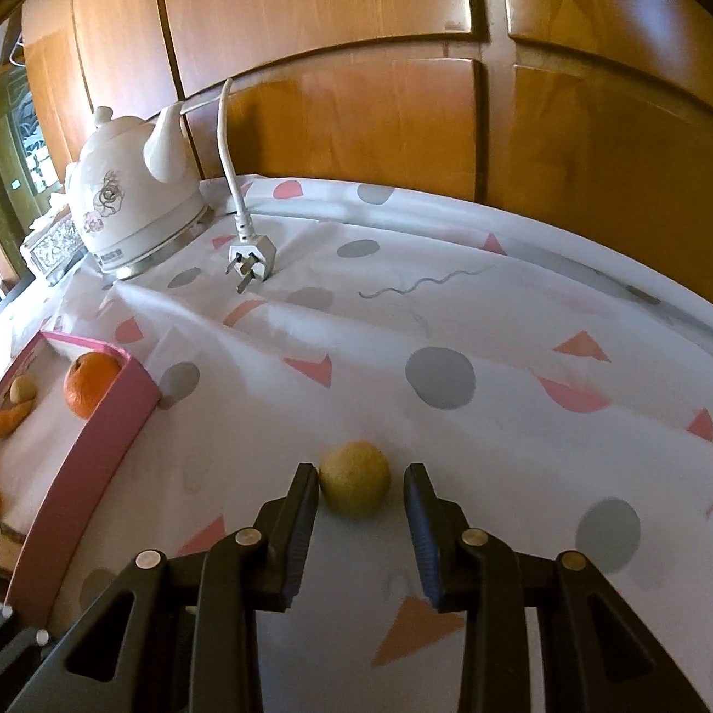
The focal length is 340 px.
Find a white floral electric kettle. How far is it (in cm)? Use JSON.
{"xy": [134, 184], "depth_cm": 22.3}
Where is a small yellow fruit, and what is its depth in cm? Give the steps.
Location: (354, 474)
Edges: (322, 491), (389, 468)
Span in pixels = sqrt((389 - 322)^2 + (491 - 468)^2) = 71 px
True span: about 2.5 cm
Depth = focal length * true span / span in pixels = 340 * 2.5 / 71 = 12.0 cm
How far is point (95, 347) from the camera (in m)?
0.16
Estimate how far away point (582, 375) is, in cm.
14.7
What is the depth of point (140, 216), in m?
0.25
